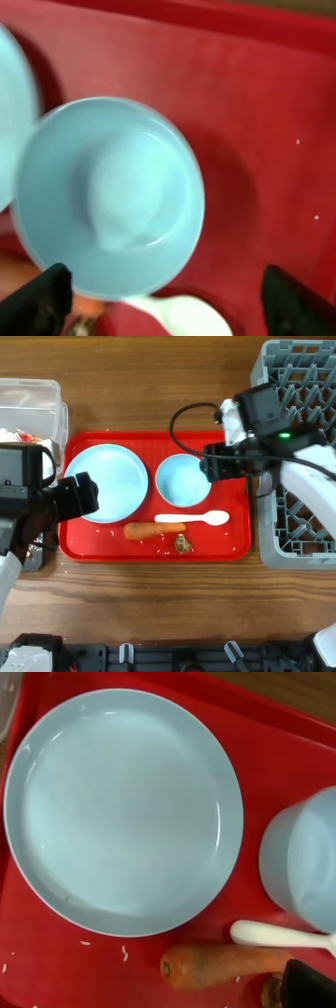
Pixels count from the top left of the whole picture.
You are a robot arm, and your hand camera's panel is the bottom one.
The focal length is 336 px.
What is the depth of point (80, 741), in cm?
25.7
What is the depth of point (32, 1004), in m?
0.245
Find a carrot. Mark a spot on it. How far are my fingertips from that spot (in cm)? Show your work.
Where the fingertips would meet: at (134, 977), depth ≈ 9.5 cm
Carrot: at (222, 964), depth ≈ 25.8 cm
Forward = object depth − fingertip depth = 25.8 − 9.5 = 16.3 cm
Right of the fingertips ≈ 6.6 cm
Down from the fingertips ≈ 4.8 cm
Straight-line distance = √(forward² + right² + down²) = √(16.3² + 6.6² + 4.8²) = 18.2 cm
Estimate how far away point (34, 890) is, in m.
0.232
